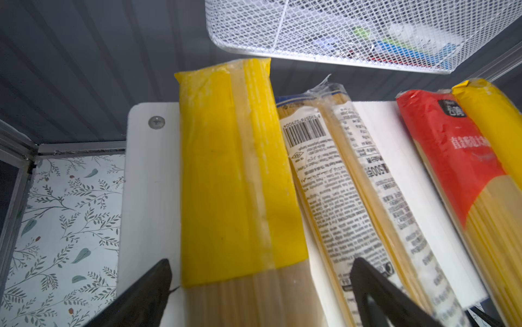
Where is the yellow bag at (x=234, y=175) left-right relative to the gripper fingers, and how far?
0.6 inches left, approximately.
remaining end effector advance to the yellow bag at (x=234, y=175)?
Estimated 1.0 inches.
Gripper-frame vertical error to the yellow bag at (x=234, y=175)?
1.4 inches up.
